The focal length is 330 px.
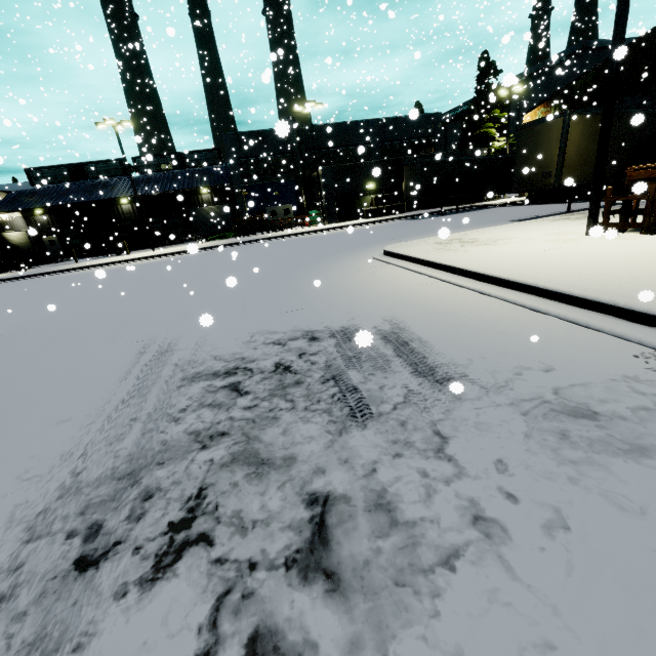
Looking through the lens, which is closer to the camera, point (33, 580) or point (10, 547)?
point (33, 580)

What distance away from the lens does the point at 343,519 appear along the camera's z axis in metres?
2.24

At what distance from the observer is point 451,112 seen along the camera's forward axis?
63688mm

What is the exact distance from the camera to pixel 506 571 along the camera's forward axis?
1810mm

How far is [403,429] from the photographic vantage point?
3002 mm

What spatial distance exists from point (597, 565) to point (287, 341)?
14.2 feet

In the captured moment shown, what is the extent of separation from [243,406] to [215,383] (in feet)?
2.74

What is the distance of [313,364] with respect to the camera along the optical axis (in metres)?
4.52

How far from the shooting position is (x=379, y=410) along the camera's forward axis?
3346 mm

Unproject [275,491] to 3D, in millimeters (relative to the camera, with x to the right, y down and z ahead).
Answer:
(-410, 1269, 2547)

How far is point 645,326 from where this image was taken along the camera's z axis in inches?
161

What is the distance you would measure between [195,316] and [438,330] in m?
5.56

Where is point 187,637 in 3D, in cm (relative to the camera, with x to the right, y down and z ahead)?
(-74, 162, 172)

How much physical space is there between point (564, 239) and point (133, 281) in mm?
16314

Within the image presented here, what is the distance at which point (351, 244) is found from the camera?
1669 cm

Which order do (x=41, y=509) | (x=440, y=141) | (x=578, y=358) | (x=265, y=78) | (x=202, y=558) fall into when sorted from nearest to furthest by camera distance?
(x=202, y=558) → (x=41, y=509) → (x=578, y=358) → (x=265, y=78) → (x=440, y=141)

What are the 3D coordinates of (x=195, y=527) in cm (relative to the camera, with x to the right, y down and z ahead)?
(-94, 142, 233)

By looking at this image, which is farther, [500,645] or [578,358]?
[578,358]

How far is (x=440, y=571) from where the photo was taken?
1858 mm

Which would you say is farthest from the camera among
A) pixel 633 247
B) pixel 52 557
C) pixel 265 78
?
pixel 633 247

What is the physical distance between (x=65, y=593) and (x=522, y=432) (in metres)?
3.44

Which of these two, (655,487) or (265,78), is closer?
(655,487)

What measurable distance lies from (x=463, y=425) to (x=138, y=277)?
55.5 feet
